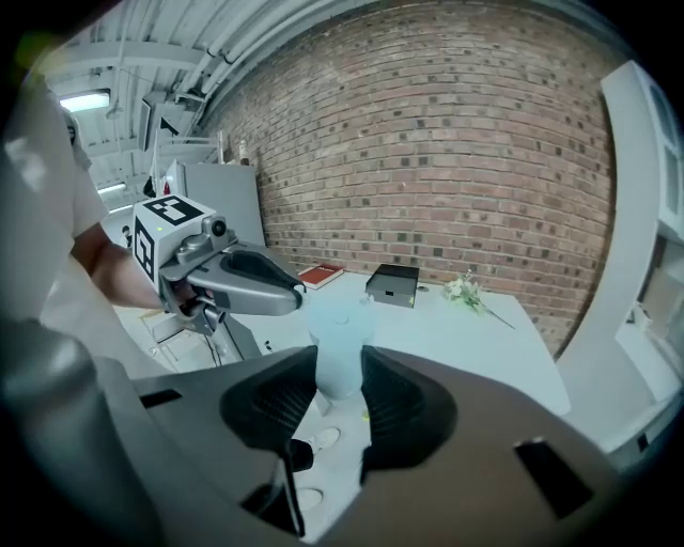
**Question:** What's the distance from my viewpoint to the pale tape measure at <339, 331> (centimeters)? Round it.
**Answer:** About 11 cm.

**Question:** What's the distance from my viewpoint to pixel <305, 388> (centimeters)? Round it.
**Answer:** About 8 cm.

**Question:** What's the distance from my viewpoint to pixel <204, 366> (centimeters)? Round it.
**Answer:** About 120 cm.

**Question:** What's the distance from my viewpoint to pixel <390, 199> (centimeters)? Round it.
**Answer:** About 72 cm.

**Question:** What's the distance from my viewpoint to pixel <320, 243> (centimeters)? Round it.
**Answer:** About 101 cm.

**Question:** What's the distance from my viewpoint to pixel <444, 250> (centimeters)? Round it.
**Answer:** About 68 cm.

